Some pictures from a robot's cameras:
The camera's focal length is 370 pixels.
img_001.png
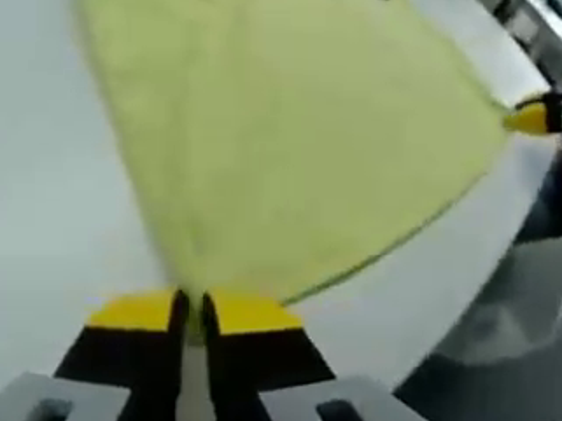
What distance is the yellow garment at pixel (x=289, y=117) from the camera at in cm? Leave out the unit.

17.9

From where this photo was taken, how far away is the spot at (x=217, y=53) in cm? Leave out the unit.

17.8

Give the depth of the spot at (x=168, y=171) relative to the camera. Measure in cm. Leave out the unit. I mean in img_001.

13.8

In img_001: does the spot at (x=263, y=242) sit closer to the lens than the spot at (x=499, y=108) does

yes

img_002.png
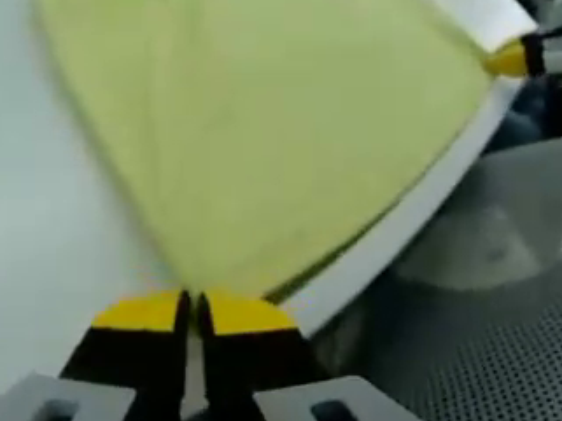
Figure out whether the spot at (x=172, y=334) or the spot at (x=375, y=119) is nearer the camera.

spot at (x=172, y=334)

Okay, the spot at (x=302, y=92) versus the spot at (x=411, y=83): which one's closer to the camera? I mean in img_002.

spot at (x=302, y=92)

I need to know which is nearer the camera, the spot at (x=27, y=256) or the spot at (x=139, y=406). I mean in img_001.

spot at (x=139, y=406)

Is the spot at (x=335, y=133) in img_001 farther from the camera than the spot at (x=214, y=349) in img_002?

yes

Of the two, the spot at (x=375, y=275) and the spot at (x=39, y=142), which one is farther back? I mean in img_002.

spot at (x=375, y=275)

